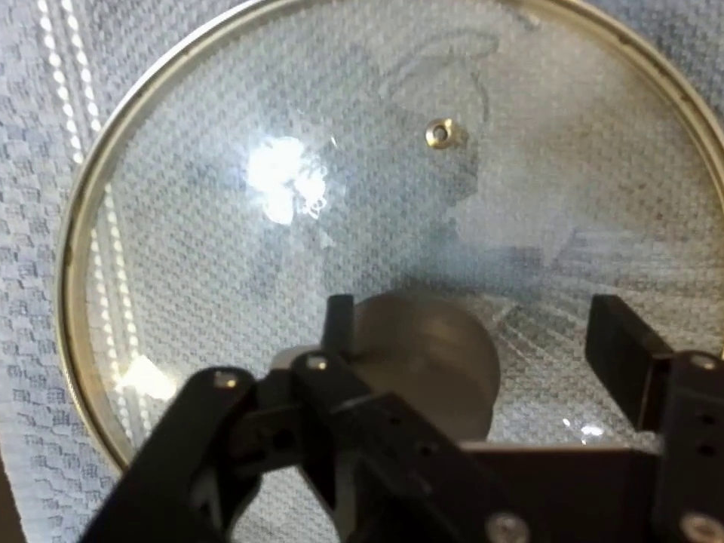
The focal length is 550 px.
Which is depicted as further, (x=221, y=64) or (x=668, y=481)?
(x=221, y=64)

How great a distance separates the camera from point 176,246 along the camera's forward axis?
0.21m

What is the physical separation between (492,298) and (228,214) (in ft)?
0.35

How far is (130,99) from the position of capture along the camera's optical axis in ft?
0.64

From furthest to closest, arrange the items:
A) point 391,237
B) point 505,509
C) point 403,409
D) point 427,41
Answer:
point 391,237 → point 427,41 → point 403,409 → point 505,509

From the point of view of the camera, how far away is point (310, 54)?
0.19 metres

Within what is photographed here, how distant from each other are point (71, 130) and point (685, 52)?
0.715ft

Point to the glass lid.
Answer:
[225,265]

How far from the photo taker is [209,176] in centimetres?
20.6

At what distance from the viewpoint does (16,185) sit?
0.21 m

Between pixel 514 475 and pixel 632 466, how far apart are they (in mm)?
21

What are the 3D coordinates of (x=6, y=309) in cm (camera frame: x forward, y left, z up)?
(22.4, 14.2, -1.5)

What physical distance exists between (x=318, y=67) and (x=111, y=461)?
18.4 cm

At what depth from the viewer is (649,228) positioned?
0.21m

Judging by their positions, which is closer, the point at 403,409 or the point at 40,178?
the point at 403,409

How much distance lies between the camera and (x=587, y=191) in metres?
0.20

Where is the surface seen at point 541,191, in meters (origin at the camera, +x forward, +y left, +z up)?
(0.204, -0.066, 0.030)

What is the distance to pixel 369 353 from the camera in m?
0.17
